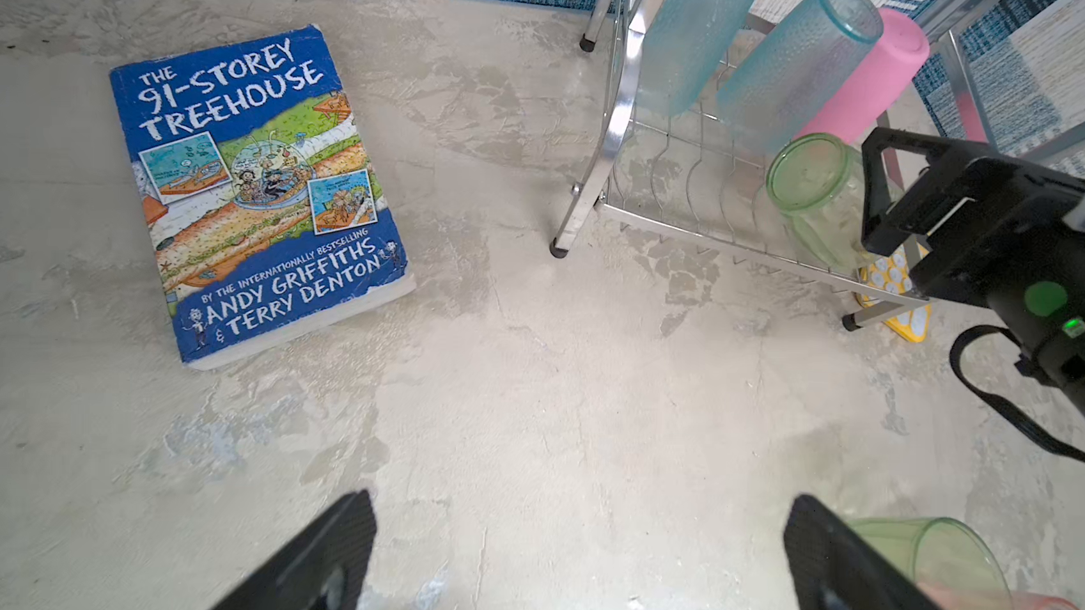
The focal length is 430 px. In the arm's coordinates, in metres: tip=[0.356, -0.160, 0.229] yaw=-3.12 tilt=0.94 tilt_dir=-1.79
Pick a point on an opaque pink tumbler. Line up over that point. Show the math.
Opaque pink tumbler: pixel (873, 87)
Spot straight below the gripper: (475, 500)
Offset right in the image ~ 0.285 m
Offset up in the image ~ 0.284 m
Image right, in the arm's axes = (cos(yaw), sin(yaw)) = (cos(-3.12), sin(-3.12)) = (-1.000, -0.022)
Image up, in the arm's axes = (-sin(yaw), cos(yaw)) = (0.022, -1.000)
Move = offset right * image right + offset up * image up = 0.285 * (-1.000, -0.022) + 0.284 * (0.022, -1.000) = (-0.279, -0.290) m
Target = tip + move = (0.356, -0.160) + (-0.279, -0.290) = (0.077, -0.450) m
Length of the move = sqrt((-0.279)**2 + (-0.290)**2) = 0.402 m
Lined up before the move (within 0.02 m)? 0.402 >= 0.02, so no
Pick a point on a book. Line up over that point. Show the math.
Book: pixel (277, 242)
Spot straight below the gripper: (475, 500)
Offset right in the image ~ -0.137 m
Offset up in the image ~ 0.139 m
Image right, in the arm's axes = (cos(yaw), sin(yaw)) = (cos(-3.12), sin(-3.12)) = (-1.000, -0.022)
Image up, in the arm's axes = (-sin(yaw), cos(yaw)) = (0.022, -1.000)
Move = offset right * image right + offset up * image up = -0.137 * (-1.000, -0.022) + 0.139 * (0.022, -1.000) = (0.140, -0.136) m
Target = tip + move = (0.356, -0.160) + (0.140, -0.136) = (0.496, -0.296) m
Length of the move = sqrt(0.140**2 + (-0.136)**2) = 0.195 m
Lined up before the move (within 0.02 m)? 0.195 >= 0.02, so no
